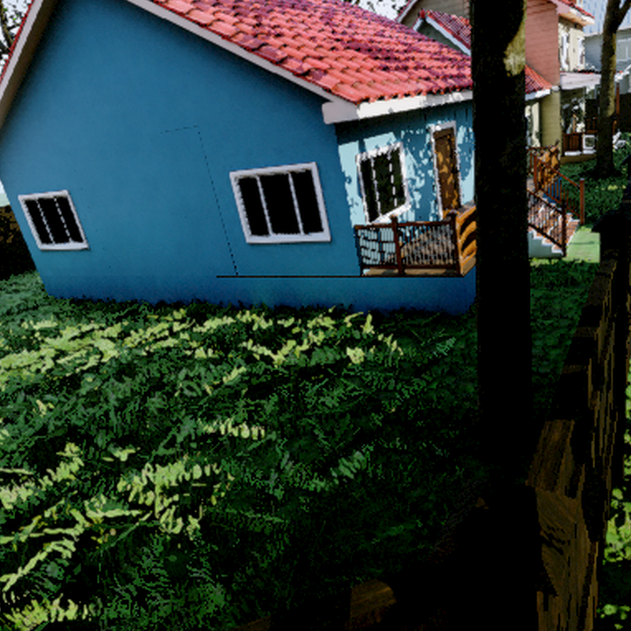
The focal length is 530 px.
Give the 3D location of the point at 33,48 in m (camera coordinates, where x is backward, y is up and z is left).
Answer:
(-12.04, 5.52, 5.70)

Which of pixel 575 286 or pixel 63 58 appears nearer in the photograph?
pixel 575 286

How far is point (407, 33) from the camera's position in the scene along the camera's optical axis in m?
16.1

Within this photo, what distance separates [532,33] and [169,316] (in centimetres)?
1996

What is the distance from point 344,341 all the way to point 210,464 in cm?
333

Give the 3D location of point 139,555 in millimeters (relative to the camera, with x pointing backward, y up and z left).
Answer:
(-5270, -2272, 1617)

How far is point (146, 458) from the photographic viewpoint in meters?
7.17

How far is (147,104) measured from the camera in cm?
1102

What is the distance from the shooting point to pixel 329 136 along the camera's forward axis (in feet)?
29.7

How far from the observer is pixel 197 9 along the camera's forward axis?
31.2 feet

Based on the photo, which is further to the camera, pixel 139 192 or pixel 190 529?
pixel 139 192

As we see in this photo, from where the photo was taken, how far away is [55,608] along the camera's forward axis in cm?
478

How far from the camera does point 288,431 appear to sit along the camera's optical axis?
6686mm

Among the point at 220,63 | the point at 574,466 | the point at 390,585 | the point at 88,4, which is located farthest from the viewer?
the point at 88,4

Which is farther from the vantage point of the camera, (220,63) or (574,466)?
(220,63)

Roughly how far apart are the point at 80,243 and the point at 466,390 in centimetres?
1093

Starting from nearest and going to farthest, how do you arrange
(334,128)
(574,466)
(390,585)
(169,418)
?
(390,585)
(574,466)
(169,418)
(334,128)

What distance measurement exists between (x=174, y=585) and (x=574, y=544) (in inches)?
148

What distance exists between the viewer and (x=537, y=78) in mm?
21313

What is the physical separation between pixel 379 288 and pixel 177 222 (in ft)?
15.9

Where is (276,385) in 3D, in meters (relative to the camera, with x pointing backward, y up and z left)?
(-8.38, -1.09, 0.55)

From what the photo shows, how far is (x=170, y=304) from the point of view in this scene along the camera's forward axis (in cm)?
1295

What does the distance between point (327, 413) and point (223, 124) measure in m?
6.07
